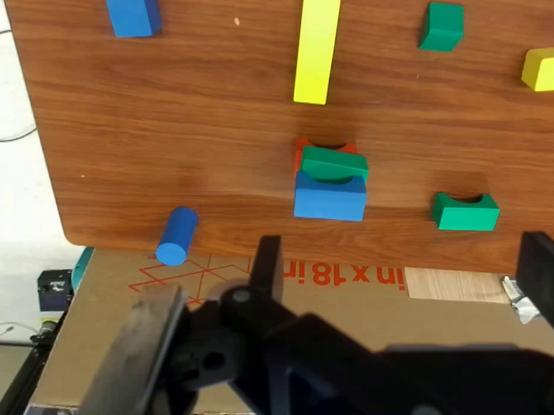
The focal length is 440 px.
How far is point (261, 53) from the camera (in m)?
0.38
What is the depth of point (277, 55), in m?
0.38
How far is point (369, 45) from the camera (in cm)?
37.7
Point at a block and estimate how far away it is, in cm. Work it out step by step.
Position in the image: (318, 5)
Edge pixels: (298, 46), (333, 51)
Apparent size = √((333 - 298)² + (51 - 46)²) = 35 px
True size ≈ 2.9 cm
Distance = focal length × true size / apparent size = 440 × 2.9 / 35 = 36.5 cm
